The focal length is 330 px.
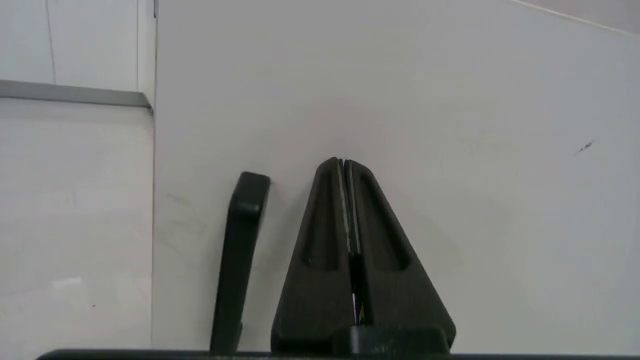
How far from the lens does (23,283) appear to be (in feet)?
2.743

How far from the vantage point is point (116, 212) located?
1186 mm

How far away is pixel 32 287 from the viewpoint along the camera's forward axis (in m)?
0.834

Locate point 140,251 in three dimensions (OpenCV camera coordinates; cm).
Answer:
(-57.7, 22.5, 104.4)

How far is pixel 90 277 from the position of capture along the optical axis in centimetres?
90.8

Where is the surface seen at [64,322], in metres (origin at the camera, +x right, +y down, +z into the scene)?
(-0.613, 0.337, 0.776)

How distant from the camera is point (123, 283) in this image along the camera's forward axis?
91.6 cm

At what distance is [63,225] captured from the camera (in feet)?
3.486

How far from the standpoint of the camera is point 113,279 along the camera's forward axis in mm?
918

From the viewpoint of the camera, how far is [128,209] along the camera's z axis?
1.221 metres

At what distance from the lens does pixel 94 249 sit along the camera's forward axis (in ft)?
3.285
